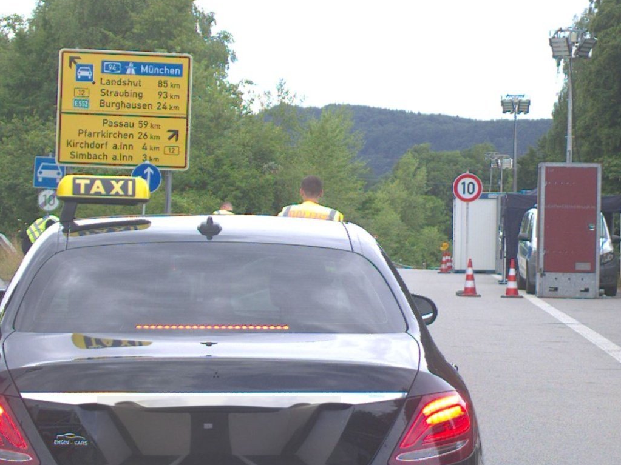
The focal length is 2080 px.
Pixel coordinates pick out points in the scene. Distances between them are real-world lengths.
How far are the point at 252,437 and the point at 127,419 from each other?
1.35ft

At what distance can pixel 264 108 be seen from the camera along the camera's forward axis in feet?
211

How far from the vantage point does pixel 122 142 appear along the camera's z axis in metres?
52.1

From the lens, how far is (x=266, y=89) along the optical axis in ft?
212

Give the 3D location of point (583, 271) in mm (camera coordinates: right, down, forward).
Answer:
(5464, 775, 41502)

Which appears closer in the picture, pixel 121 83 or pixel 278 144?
pixel 121 83

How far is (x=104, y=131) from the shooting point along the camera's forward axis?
52.1 metres

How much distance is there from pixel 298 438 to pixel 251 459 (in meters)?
0.17

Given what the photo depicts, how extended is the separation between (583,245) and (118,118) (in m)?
15.1

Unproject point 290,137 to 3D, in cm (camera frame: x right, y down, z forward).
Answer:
(-61, -288, 6380)

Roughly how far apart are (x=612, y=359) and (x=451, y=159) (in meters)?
20.6

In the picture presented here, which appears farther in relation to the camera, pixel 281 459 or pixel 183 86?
pixel 183 86

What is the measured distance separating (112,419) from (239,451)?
16.7 inches

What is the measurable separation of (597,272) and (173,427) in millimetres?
35789

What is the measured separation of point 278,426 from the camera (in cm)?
622

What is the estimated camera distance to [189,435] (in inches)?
244

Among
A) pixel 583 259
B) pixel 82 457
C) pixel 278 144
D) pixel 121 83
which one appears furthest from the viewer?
pixel 278 144

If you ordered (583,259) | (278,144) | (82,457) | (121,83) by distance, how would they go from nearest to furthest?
1. (82,457)
2. (583,259)
3. (121,83)
4. (278,144)

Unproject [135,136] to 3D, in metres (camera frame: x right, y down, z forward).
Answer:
(-4.39, -2.39, 52.12)

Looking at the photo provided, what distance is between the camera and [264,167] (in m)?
61.3

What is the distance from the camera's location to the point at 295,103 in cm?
7153

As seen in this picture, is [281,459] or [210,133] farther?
[210,133]

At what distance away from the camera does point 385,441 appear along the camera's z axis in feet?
20.1
